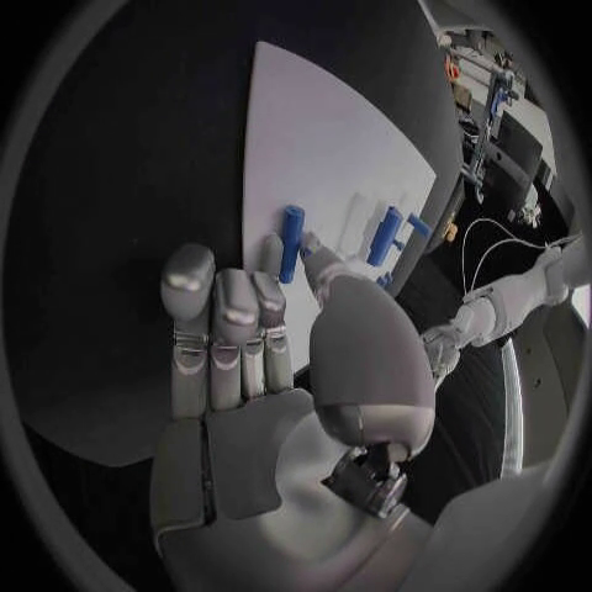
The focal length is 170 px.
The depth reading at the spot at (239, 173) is 8.4 cm.
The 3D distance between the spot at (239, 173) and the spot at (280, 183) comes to 2.7 cm.
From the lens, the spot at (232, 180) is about 8.4 cm away.
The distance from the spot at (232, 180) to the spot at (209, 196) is 1.5 cm.
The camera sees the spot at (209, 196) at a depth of 8.1 cm.
